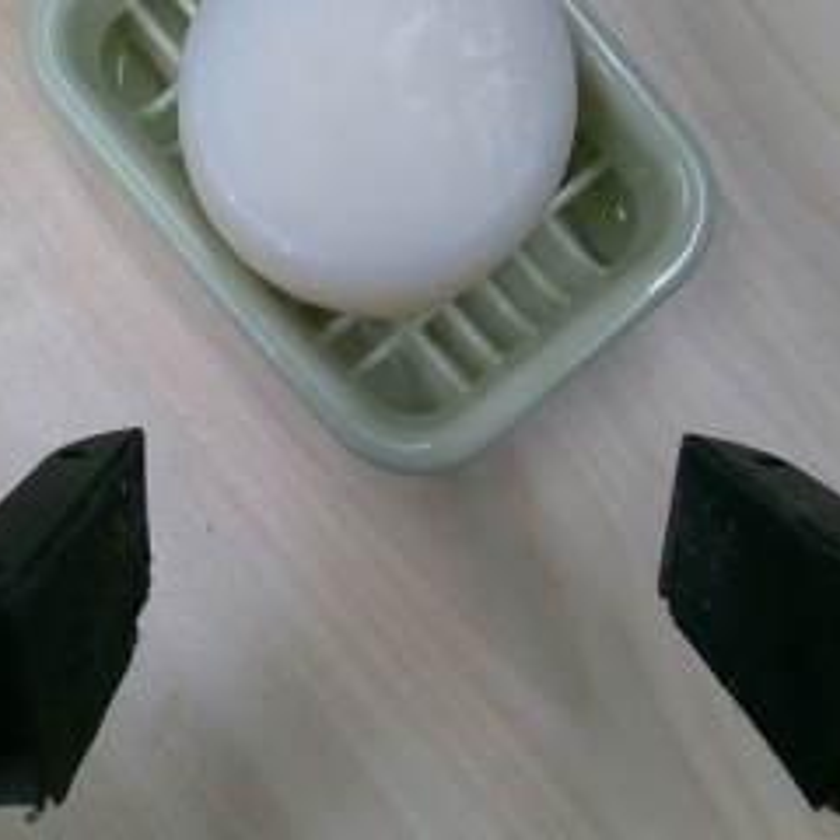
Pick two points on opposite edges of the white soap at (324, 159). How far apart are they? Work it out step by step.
Real size ≈ 6.1 cm
Edges: (187, 159), (565, 159)
Apparent size = 565 − 187 = 378 px
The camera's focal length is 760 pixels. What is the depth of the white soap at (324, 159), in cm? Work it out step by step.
Depth = focal length × real size ÷ apparent size = 760 × 6.1 ÷ 378 = 12.3 cm
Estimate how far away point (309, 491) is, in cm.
17.6
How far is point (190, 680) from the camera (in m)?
0.180
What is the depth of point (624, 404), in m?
0.170
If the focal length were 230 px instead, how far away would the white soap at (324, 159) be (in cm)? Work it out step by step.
Depth = focal length × real size ÷ apparent size = 230 × 6.1 ÷ 378 = 3.7 cm
